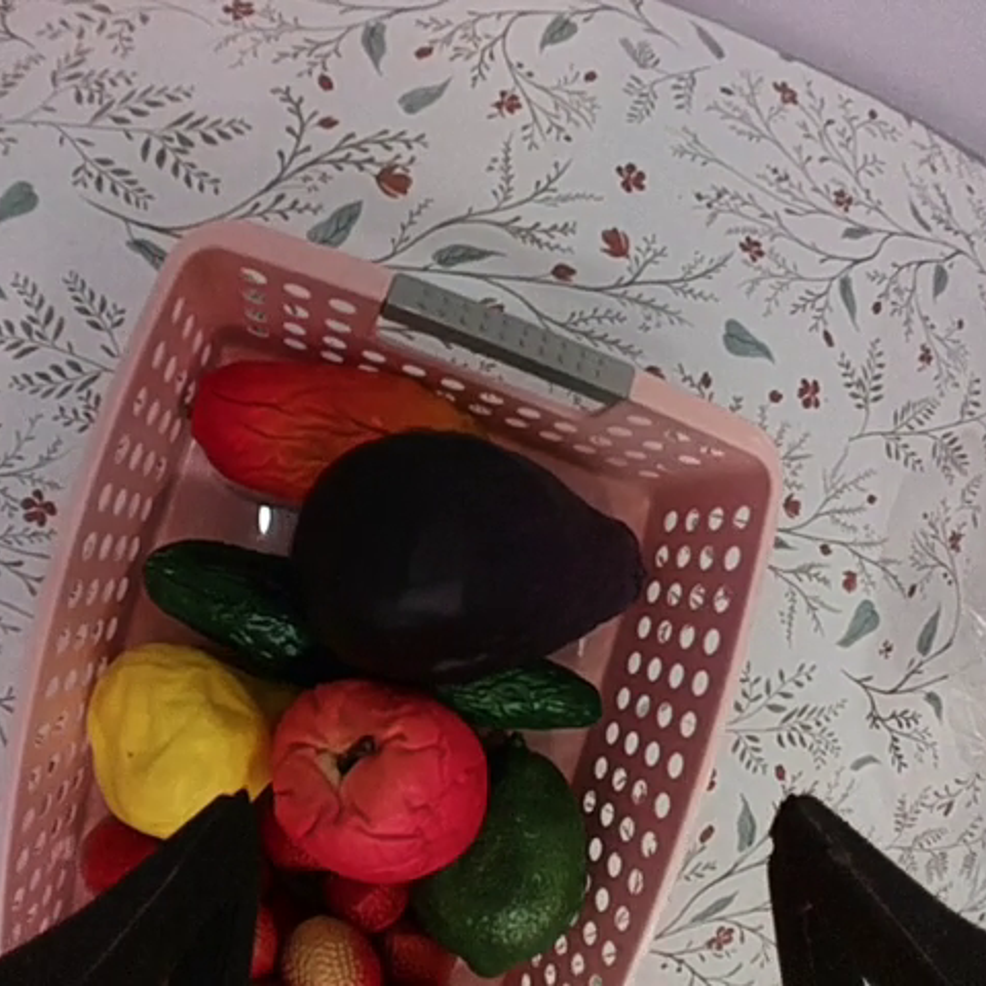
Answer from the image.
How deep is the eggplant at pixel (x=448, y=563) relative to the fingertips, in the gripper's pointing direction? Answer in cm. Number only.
8.7
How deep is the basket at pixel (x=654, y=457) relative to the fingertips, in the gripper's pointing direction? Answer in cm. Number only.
17.6
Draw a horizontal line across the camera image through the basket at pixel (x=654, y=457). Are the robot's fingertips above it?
no
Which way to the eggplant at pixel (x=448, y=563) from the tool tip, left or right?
left
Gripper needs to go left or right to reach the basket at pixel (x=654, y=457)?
right
